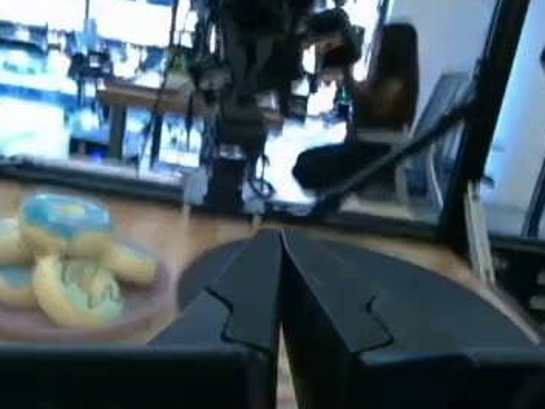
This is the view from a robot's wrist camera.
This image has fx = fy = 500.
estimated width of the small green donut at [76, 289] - 7.1 centimeters
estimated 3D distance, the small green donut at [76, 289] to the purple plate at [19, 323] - 5.4 centimeters
